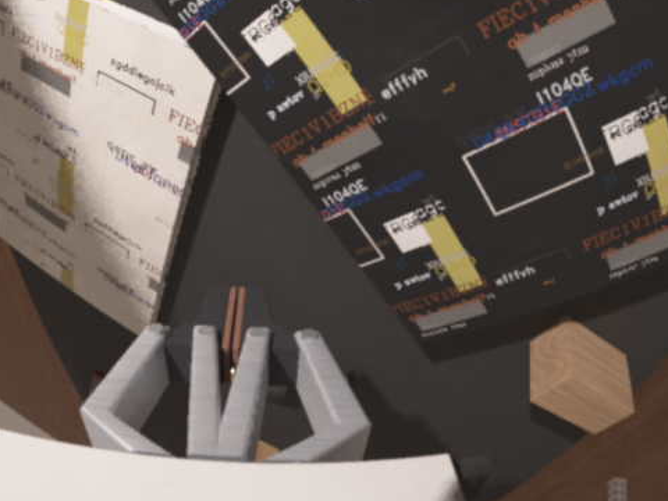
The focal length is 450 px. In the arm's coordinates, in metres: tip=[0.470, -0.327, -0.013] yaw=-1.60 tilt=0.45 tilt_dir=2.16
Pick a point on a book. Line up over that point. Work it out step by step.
Book: pixel (447, 71)
Where the gripper would land: (303, 197)
Gap right in the image ≈ 0.053 m
Gap up in the image ≈ 0.081 m
Image right, in the arm's axes = (cos(yaw), sin(yaw)) = (cos(-1.60), sin(-1.60)) = (-0.029, -1.000)
Image up, in the arm's axes = (-sin(yaw), cos(yaw)) = (1.000, -0.029)
Move = gap right × image right + gap up × image up = 0.053 × (-0.029, -1.000) + 0.081 × (1.000, -0.029) = (0.079, -0.055) m
Target = tip + move = (0.470, -0.327) + (0.079, -0.055) = (0.549, -0.382) m
Length of the move = √(0.079² + (-0.055)²) = 0.096 m
Lined up already (within 0.02 m)? 0.096 ≥ 0.02, so no
